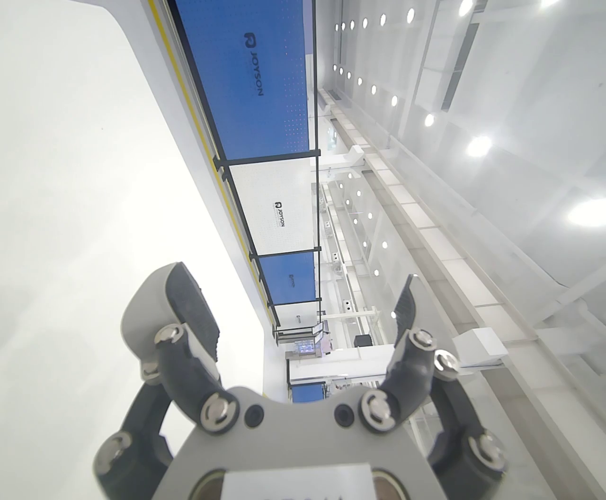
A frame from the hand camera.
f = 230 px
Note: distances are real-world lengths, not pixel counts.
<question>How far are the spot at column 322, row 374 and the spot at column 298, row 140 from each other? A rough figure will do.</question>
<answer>438 centimetres</answer>
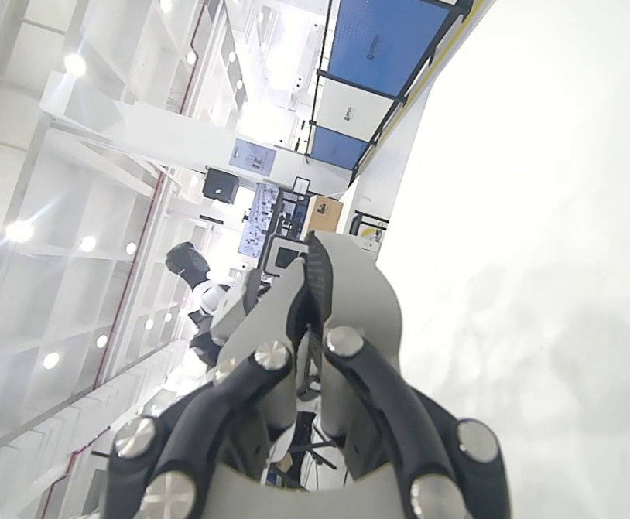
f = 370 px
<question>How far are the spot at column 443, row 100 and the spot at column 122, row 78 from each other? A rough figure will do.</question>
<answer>694 centimetres</answer>
